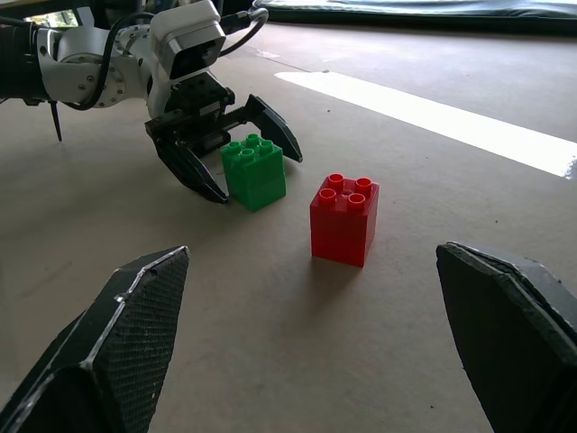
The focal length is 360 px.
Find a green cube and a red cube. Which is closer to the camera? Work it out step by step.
Green cube: at (253, 164), depth ≈ 22.7 cm
Red cube: at (343, 207), depth ≈ 18.3 cm
Compare the depths: 18.3 < 22.7
Closer to the camera: red cube
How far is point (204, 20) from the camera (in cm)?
23.7
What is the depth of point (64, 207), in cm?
27.2
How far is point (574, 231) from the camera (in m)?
0.21
